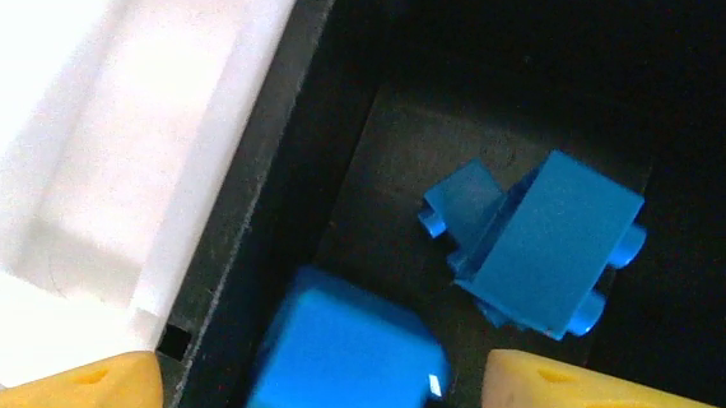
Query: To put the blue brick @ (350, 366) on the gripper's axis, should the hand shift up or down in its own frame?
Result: down
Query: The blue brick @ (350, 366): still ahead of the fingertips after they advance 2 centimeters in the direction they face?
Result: yes
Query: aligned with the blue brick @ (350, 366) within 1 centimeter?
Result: no
